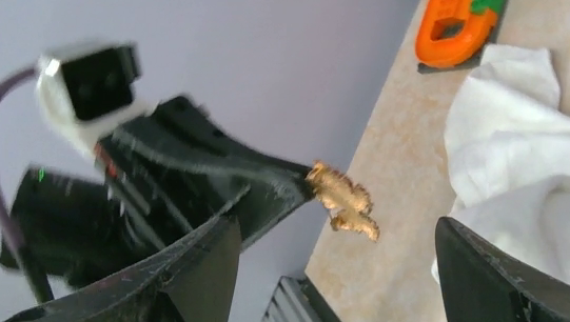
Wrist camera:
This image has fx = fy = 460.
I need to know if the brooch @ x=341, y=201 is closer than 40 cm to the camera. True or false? true
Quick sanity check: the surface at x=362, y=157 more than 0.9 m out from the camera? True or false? false
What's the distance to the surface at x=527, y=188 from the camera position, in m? 0.260 m
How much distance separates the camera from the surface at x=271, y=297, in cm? 82.6 cm
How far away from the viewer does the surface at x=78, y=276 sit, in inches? 13.0 in
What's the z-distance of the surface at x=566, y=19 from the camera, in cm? 43.6 cm
